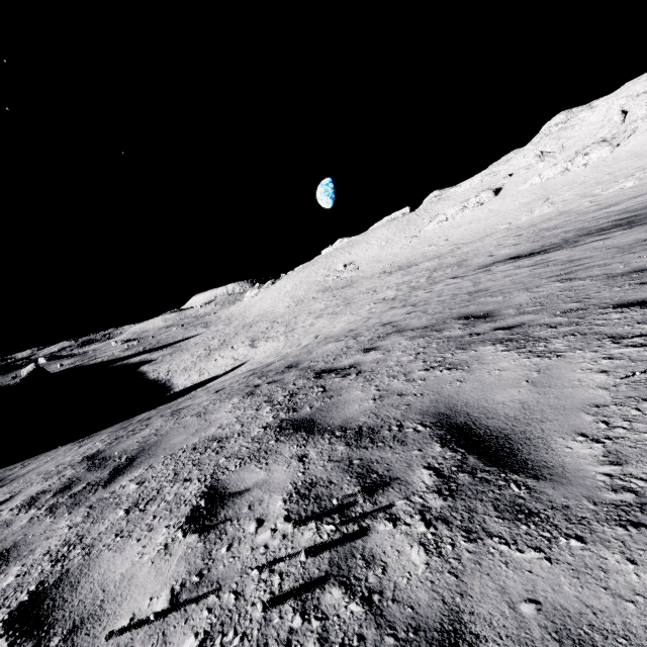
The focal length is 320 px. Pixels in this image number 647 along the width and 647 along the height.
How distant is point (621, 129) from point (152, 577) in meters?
62.2

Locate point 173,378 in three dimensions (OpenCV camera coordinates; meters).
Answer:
(-18.85, 6.92, 40.62)

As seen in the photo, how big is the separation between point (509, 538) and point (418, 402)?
1.63m

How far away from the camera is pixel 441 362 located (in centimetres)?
386

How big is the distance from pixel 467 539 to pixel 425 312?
7372mm

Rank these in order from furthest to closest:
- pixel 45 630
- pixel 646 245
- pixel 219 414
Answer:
pixel 646 245
pixel 219 414
pixel 45 630

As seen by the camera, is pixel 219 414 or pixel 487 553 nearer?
pixel 487 553

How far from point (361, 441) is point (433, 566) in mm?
1263

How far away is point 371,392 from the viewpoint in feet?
12.0

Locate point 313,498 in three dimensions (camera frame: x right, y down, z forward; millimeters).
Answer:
(-61, 1117, 2061)

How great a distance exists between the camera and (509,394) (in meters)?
2.59

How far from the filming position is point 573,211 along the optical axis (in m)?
31.4

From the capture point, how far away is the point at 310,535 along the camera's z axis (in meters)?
1.75

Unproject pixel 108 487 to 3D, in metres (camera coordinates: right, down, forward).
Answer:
(-2.35, 1.80, 3.54)

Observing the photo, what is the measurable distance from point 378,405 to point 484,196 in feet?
199

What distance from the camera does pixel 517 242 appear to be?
28125mm

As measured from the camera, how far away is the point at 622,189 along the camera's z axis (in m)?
30.2

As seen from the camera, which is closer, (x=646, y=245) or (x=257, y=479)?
(x=257, y=479)

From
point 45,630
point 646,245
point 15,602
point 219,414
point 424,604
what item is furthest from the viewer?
point 646,245

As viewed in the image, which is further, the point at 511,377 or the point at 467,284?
the point at 467,284

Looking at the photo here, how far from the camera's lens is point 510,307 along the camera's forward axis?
562 centimetres

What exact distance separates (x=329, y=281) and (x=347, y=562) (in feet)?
207

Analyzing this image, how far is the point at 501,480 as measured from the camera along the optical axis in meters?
1.72
